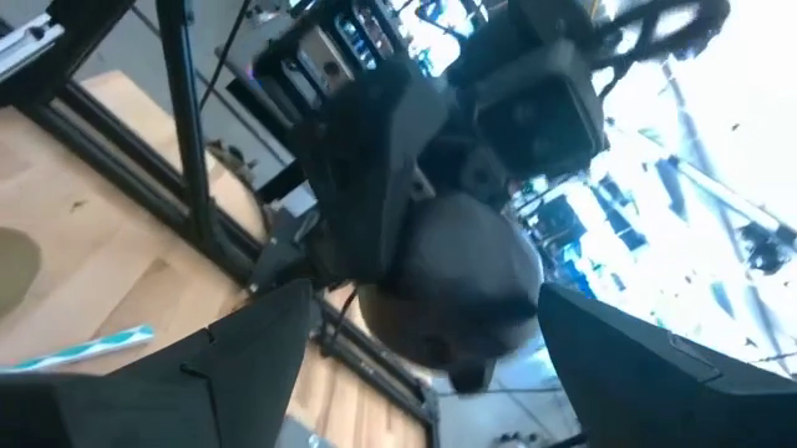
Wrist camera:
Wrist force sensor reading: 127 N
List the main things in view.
In view are two dark gripper fingers, a blurry dark robot arm, a wooden tabletop, black metal framing, and a teal and white striped stick-like object.

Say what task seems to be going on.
A robot seems to be working at a wooden tabletop, but the exact task isn't clear from this view.

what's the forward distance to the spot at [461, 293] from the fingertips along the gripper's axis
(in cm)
roughly 0.7 centimeters

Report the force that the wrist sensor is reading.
The wrist force sensor reads 127 N.

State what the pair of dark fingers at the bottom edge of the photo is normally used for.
Gripping and holding objects

